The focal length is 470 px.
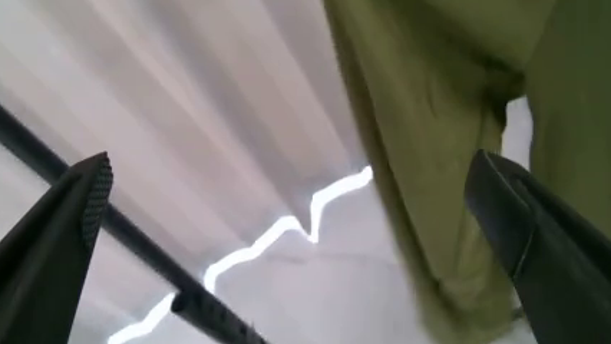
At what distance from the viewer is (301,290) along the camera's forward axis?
1.253m

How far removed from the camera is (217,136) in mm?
1148

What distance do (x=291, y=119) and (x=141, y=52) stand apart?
43.0 centimetres

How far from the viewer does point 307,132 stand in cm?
127.2

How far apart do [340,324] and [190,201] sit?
0.506 m

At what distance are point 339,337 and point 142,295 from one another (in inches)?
23.56

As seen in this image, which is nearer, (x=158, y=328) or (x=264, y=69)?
(x=264, y=69)

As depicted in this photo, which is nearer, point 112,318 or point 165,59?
point 165,59

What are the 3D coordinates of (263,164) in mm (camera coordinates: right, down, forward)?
(-114, -20, 1226)

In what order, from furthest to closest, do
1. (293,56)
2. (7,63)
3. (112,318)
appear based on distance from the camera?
1. (112,318)
2. (293,56)
3. (7,63)

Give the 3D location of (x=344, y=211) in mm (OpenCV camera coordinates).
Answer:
(110, 115, 1365)

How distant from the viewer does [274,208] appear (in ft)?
4.417

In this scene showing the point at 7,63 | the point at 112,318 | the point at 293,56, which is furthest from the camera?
the point at 112,318

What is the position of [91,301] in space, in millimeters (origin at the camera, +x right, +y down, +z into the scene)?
(-617, 375, 1268)

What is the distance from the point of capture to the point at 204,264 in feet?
4.533

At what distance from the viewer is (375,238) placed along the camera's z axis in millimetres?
1272

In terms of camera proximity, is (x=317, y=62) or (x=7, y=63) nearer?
(x=7, y=63)

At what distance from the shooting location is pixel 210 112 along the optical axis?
1090mm

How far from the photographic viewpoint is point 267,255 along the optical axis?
4.497 feet

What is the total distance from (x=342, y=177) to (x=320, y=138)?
0.169 meters

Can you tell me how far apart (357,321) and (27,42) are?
948mm

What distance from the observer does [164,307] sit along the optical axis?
4.514 feet

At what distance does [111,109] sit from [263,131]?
1.260 ft
